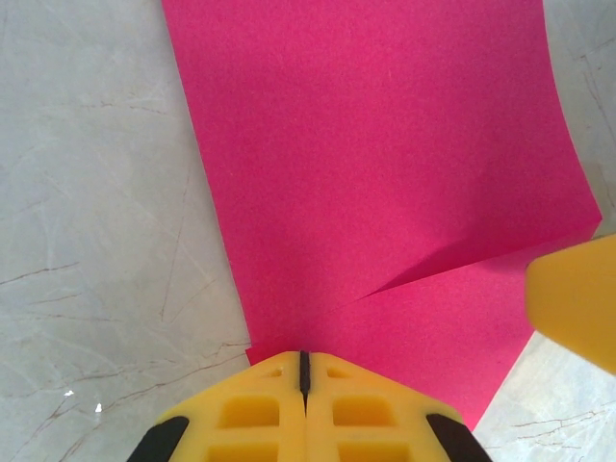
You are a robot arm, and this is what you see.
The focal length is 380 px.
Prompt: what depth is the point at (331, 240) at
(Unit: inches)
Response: ~3.6 inches

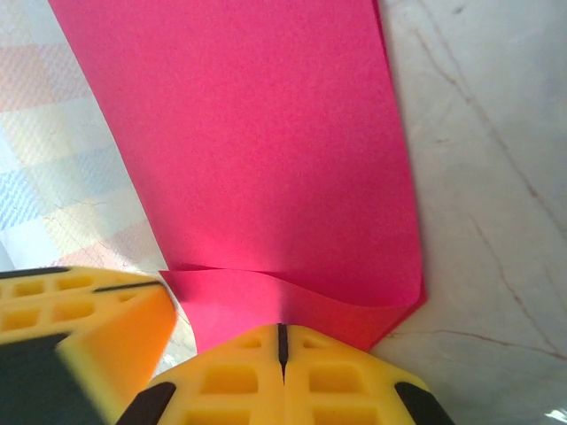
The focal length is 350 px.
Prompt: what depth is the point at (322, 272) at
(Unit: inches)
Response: ~3.0 inches

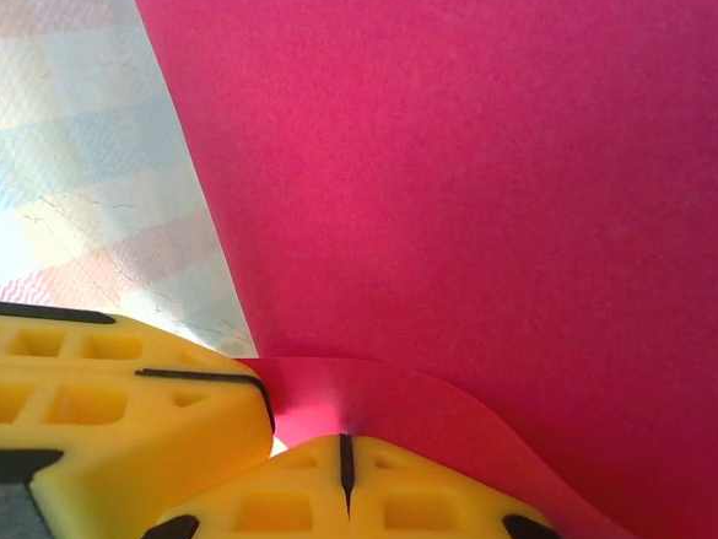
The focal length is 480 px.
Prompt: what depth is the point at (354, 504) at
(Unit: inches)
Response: ~2.6 inches

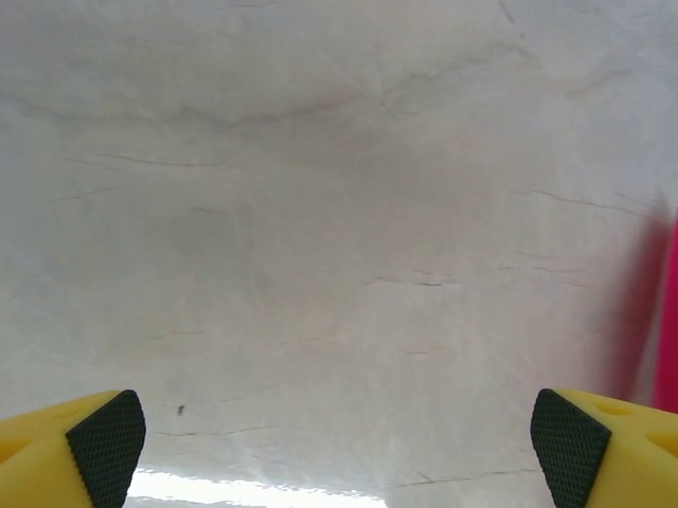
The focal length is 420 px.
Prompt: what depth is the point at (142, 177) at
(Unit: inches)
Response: ~5.3 inches

